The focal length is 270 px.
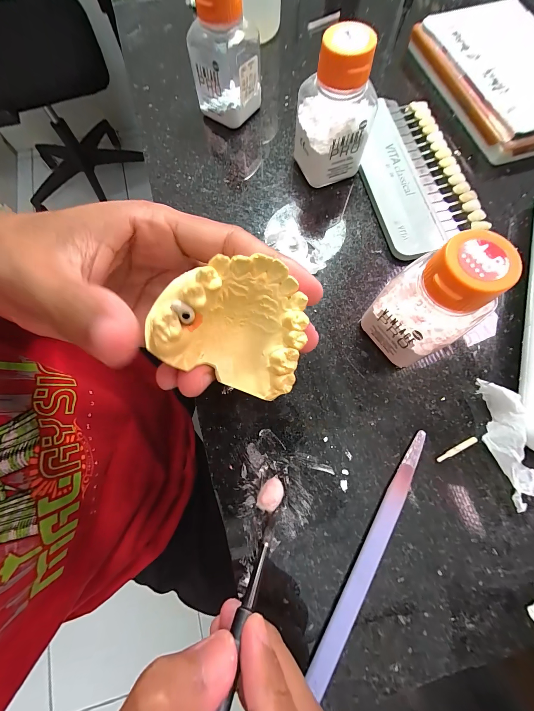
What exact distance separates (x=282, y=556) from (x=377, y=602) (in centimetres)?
5.0

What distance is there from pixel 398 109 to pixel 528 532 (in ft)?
0.999

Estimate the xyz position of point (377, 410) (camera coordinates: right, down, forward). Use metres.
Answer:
(0.065, 0.032, 0.159)

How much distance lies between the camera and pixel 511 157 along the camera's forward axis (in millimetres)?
204

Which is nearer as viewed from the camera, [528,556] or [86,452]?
[528,556]

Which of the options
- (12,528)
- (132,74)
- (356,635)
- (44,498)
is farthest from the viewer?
(132,74)

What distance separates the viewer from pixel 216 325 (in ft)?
0.355

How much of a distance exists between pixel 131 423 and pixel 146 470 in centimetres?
6.5

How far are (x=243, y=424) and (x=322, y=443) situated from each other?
46mm

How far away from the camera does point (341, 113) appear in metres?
0.172

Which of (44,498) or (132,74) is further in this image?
(132,74)

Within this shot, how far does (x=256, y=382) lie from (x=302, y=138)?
177mm

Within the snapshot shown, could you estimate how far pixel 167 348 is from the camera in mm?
93

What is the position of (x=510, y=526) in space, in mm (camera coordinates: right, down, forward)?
(126, 89, 141)

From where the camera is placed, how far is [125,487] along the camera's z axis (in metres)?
0.329

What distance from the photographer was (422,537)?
0.459 ft

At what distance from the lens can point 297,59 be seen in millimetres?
242

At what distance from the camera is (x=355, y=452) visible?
6.00 inches

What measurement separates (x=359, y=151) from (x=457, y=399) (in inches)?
6.93

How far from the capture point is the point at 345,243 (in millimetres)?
190

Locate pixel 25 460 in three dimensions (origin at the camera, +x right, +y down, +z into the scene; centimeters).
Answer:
(-17.9, 7.8, 20.0)

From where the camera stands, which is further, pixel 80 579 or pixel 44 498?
pixel 80 579

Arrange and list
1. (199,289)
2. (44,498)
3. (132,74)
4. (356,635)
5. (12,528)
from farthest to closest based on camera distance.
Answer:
1. (132,74)
2. (44,498)
3. (12,528)
4. (356,635)
5. (199,289)
